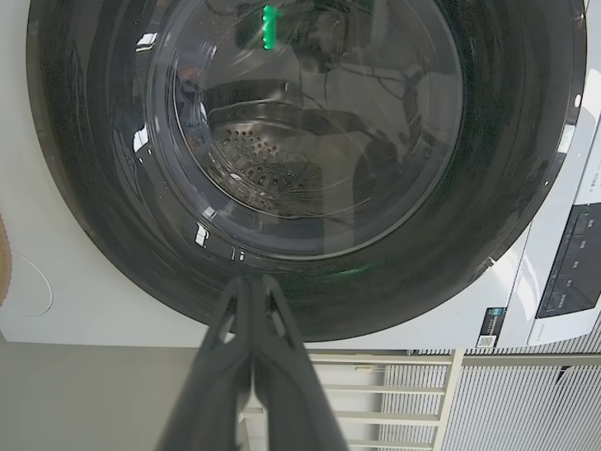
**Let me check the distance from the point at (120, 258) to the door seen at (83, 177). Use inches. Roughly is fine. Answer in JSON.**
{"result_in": 4}

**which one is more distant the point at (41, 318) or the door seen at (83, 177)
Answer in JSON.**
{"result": "point at (41, 318)"}

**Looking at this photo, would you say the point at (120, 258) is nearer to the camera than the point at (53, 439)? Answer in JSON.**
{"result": true}

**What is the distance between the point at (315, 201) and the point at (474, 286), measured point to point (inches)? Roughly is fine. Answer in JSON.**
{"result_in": 7}

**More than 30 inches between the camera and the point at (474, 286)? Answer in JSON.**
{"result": false}

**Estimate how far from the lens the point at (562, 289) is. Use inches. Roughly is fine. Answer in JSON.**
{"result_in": 17}

